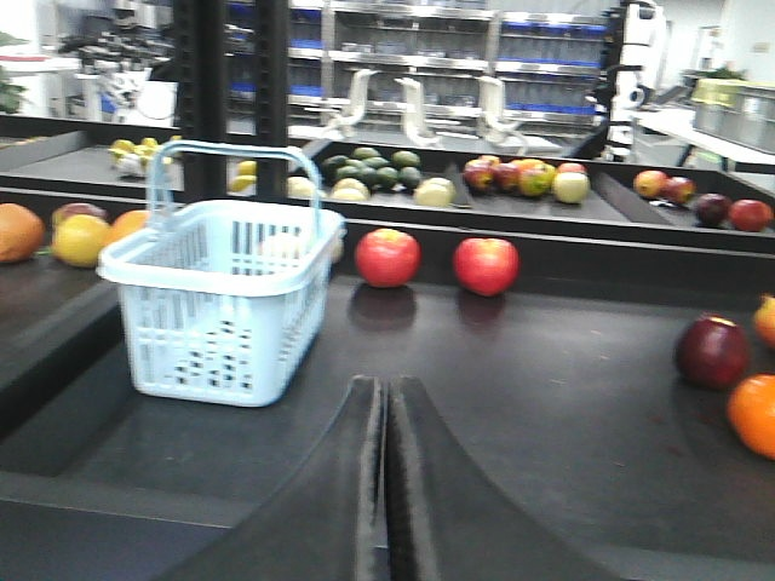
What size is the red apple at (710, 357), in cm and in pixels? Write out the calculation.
Actual size ≈ 8.3 cm
Edges: (697, 385), (729, 320)
Size in the image = √((729 − 697)² + (385 − 320)²) = 72 px
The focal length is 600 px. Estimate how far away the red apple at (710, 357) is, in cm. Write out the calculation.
Distance from the camera = focal length × actual size ÷ size in the image = 600 × 8.3 ÷ 72 = 69.2 cm
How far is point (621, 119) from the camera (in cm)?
239.1
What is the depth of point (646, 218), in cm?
133.7
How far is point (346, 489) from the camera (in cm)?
7.7
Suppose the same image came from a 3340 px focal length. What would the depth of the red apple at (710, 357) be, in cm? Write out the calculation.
Distance from the camera = focal length × actual size ÷ size in the image = 3340 × 8.3 ÷ 72 = 385.0 cm
